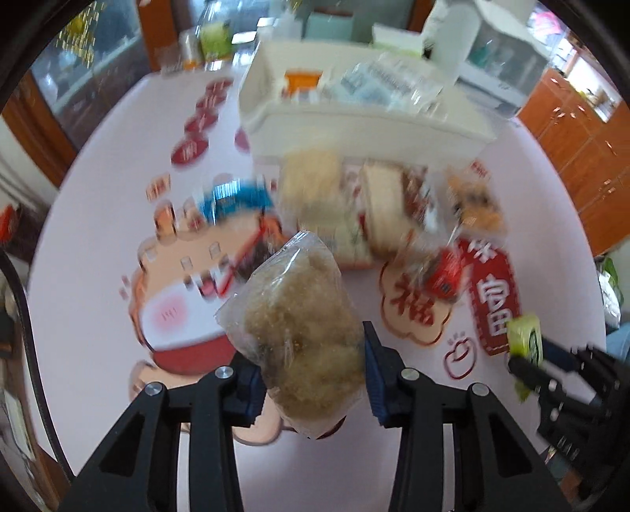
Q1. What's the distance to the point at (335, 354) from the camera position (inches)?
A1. About 4.1 in

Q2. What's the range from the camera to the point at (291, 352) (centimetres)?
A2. About 10.0 cm

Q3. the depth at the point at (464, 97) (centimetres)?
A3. About 24.2 cm

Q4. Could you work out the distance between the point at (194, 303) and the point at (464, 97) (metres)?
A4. About 0.443 m

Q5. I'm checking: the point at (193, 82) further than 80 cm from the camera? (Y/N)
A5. N

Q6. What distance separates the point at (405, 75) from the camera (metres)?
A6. About 0.282 m

